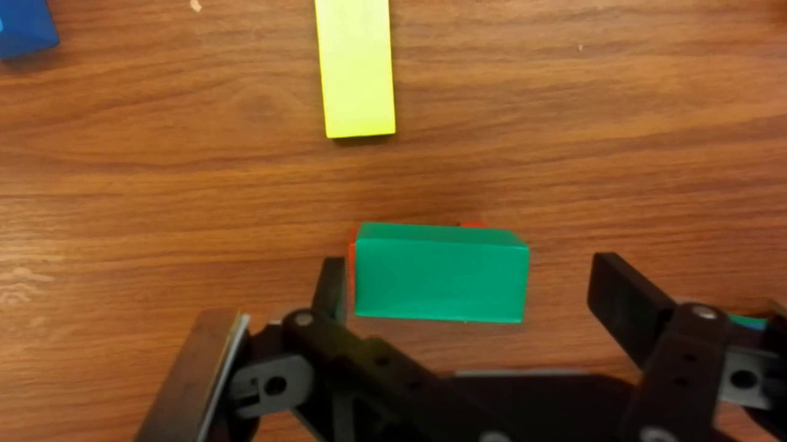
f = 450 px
<question>Moving the blue block seen at (28, 32) the greatest distance sideways to touch a side border, which border, right or left, would it touch?</question>
<answer>right</answer>
<question>Which is safer from a crop that removes the bottom part of the photo, the blue block seen at (28, 32) or the green block seen at (438, 272)?</question>
<answer>the blue block</answer>
<question>Wiping the photo from its right edge toward its left edge, which gets reached sooner, the blue block seen at (28, 32) or the green block seen at (438, 272)?</question>
<answer>the green block</answer>
